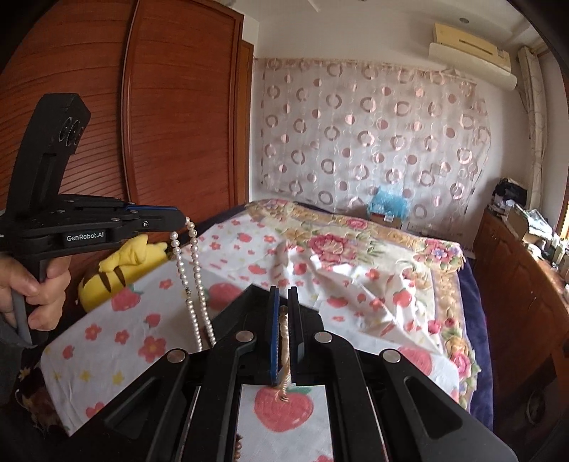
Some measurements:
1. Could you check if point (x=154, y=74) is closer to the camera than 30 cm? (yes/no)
No.
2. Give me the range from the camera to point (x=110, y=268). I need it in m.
About 0.543 m.
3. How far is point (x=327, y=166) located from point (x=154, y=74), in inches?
About 66.5 in.
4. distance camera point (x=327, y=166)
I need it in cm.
About 199.2 cm.
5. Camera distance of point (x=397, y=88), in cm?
About 136.4 cm.
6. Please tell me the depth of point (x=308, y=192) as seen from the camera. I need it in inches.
About 86.6 in.
